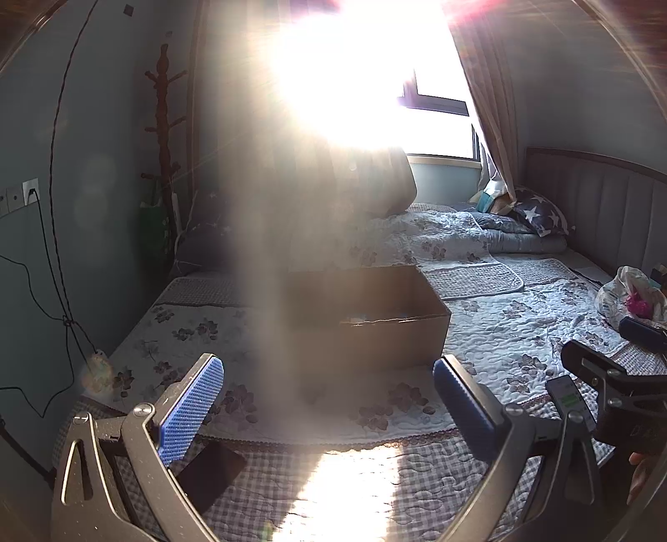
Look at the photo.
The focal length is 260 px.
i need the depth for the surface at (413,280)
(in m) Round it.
0.64 metres

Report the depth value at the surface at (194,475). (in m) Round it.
0.27 metres

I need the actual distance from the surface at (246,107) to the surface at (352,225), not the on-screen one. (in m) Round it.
0.90 metres

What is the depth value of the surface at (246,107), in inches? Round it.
44 inches

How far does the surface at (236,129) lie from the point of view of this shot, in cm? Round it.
117 centimetres

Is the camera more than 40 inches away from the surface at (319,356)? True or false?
false

